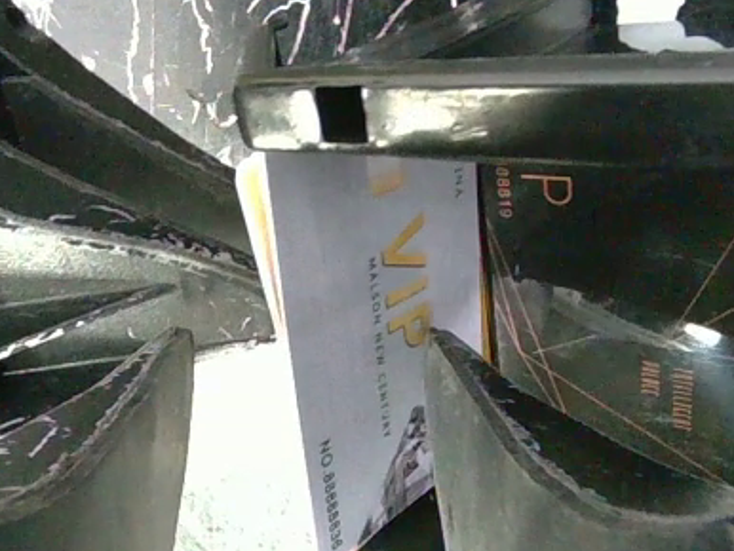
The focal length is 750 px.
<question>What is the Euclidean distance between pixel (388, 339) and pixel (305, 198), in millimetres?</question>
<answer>38</answer>
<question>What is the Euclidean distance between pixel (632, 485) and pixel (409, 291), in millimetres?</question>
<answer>75</answer>
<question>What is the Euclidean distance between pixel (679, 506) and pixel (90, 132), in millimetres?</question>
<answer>127</answer>
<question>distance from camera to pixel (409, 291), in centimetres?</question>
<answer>14.5</answer>
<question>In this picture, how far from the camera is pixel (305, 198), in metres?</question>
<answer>0.116</answer>
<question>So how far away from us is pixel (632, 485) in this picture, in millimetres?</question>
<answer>74</answer>
